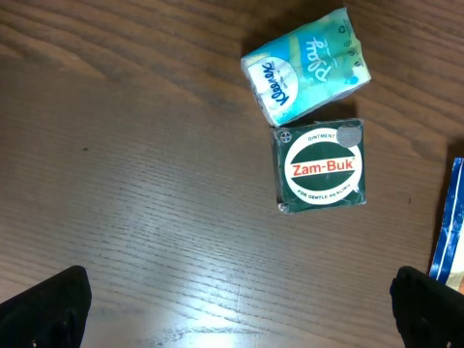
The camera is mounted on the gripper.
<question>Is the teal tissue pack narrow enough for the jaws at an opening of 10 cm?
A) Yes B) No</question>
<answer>A</answer>
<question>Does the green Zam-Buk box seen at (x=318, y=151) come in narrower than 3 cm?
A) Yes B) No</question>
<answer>B</answer>
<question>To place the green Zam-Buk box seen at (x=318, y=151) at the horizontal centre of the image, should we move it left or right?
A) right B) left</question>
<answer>B</answer>
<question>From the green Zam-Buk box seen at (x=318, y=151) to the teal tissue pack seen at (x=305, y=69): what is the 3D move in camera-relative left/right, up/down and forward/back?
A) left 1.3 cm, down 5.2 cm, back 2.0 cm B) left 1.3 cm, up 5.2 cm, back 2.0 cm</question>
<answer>B</answer>
